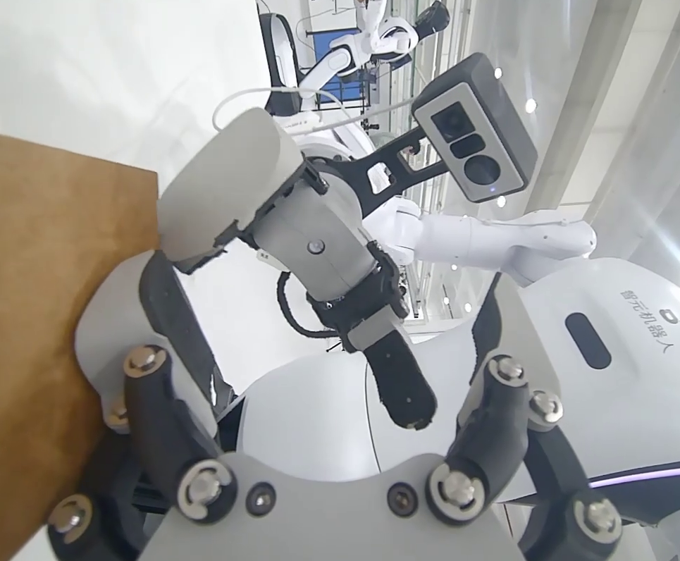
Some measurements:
The camera's distance to the spot at pixel (x=552, y=150) comes out to 5.52 meters.
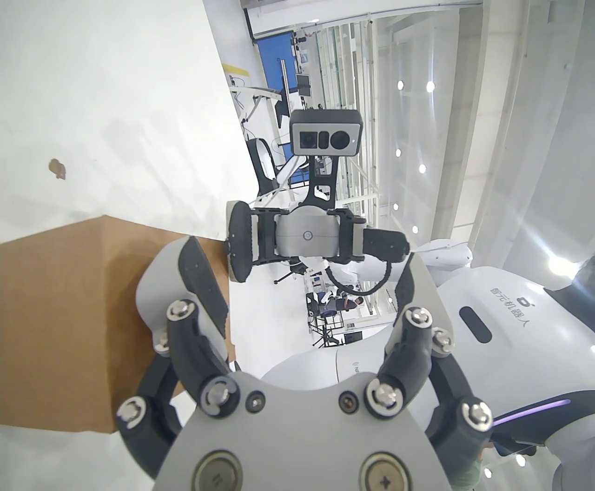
The camera's distance to the spot at pixel (x=273, y=51) comes out to 4.21 meters.
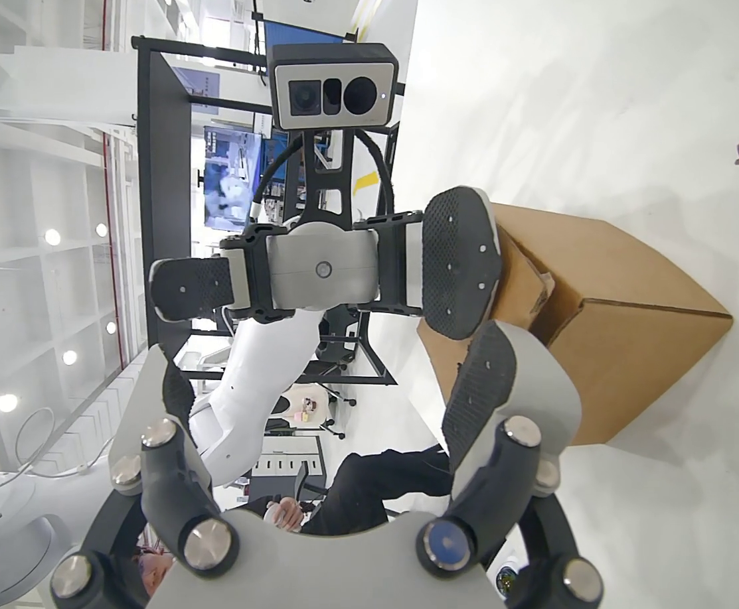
The camera's distance to the spot at pixel (x=101, y=248) comes out to 3.99 meters.
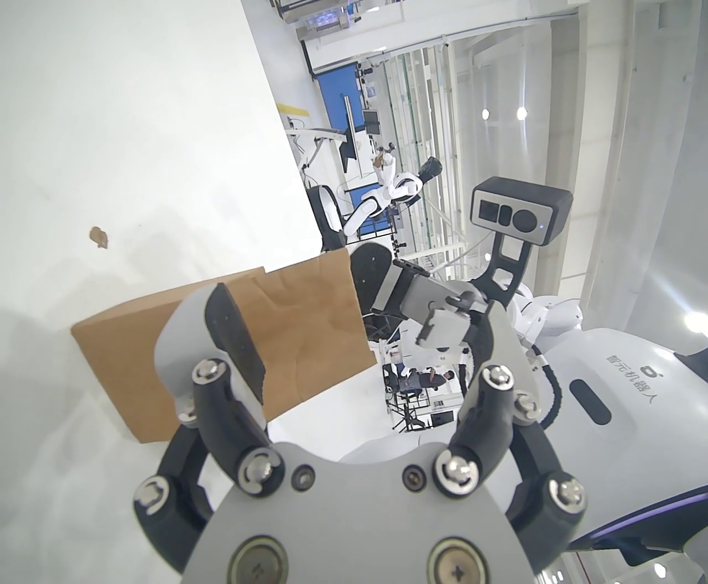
The camera's distance to the spot at pixel (x=589, y=68) comes out to 3.26 meters.
